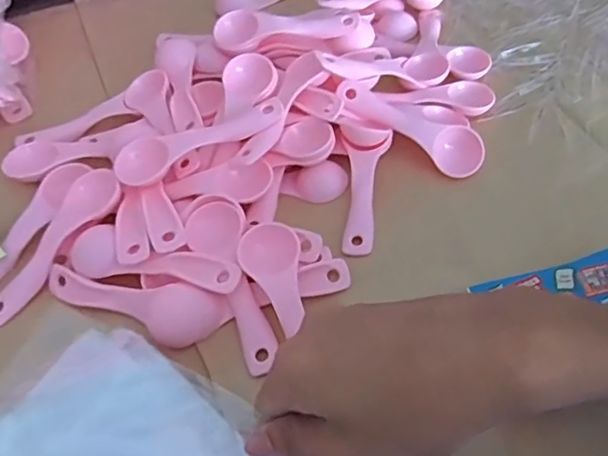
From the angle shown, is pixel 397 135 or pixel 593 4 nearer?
pixel 397 135

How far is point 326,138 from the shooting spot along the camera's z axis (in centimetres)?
40.1

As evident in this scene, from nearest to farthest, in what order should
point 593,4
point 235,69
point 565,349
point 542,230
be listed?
point 565,349
point 542,230
point 235,69
point 593,4

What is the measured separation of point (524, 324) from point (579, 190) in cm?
21.2

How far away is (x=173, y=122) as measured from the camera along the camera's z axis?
429 millimetres

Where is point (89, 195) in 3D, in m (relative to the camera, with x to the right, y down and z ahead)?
(-0.134, -0.021, 0.399)

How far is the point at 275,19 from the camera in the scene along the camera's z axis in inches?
18.12

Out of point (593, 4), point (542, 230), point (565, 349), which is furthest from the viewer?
point (593, 4)

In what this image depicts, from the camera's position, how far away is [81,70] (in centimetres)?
51.0

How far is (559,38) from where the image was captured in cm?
46.2

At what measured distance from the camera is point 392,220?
0.380 m

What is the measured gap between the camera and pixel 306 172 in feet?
1.362

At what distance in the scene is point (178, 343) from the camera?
35.0cm

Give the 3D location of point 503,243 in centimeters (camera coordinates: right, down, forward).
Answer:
(13.3, 1.1, 37.5)

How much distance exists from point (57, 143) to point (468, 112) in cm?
29.8

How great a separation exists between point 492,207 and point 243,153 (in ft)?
0.562

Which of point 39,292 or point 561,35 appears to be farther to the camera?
point 561,35

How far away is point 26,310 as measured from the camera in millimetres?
394

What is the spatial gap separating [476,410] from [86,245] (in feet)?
0.889

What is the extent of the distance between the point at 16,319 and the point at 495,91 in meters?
0.367

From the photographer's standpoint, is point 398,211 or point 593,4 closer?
point 398,211

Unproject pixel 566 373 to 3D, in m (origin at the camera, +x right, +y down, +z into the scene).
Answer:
(0.091, 0.051, 0.193)

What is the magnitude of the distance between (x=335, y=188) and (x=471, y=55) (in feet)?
0.532
